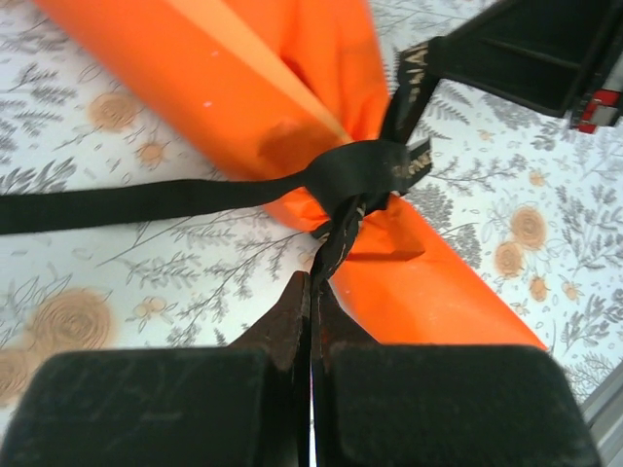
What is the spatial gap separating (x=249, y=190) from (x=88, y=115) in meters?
0.12

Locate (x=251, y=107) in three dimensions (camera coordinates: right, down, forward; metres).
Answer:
(-0.033, -0.074, 0.221)

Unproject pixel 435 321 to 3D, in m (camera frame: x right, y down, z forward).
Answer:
(0.077, 0.052, 0.228)

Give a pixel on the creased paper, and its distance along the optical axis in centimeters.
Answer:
(243, 77), 22.1 centimeters

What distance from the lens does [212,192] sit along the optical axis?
252mm

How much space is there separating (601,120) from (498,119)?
21.4cm

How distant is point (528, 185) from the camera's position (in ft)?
1.17

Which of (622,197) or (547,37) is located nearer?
(547,37)

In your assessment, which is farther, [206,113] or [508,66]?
[206,113]

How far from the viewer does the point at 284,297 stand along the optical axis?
0.382 feet

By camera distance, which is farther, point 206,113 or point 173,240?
point 173,240

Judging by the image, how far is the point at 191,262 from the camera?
250 millimetres

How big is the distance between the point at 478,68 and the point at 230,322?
0.21m

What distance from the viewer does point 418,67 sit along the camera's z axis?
0.655ft

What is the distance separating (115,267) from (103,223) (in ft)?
0.09

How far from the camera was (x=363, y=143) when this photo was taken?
0.615 ft

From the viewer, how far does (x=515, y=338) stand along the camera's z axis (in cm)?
23.3

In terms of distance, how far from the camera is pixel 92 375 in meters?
0.03
